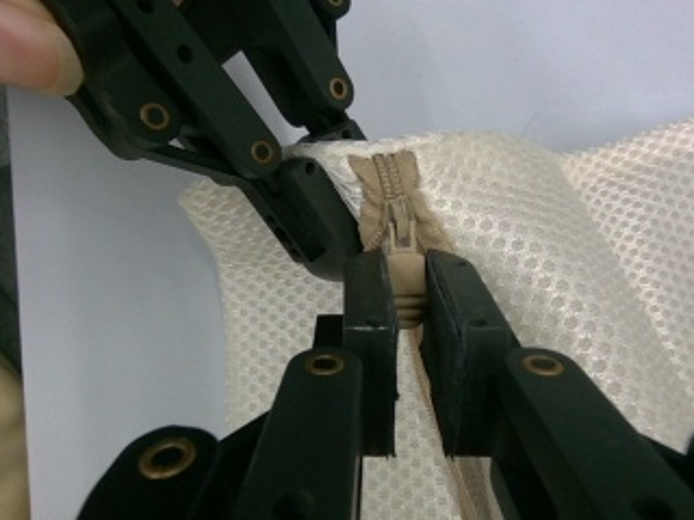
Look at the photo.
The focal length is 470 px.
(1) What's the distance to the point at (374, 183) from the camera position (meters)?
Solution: The camera is 0.098 m from the point at (374, 183).
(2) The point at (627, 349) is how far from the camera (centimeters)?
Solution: 10.1 cm, roughly.
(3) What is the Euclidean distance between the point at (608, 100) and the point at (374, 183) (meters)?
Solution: That's roughly 0.144 m.
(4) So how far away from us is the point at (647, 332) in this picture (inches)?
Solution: I'd estimate 5.5 in.
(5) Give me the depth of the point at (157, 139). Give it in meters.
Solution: Depth: 0.090 m.
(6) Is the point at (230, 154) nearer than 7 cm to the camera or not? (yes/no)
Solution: No
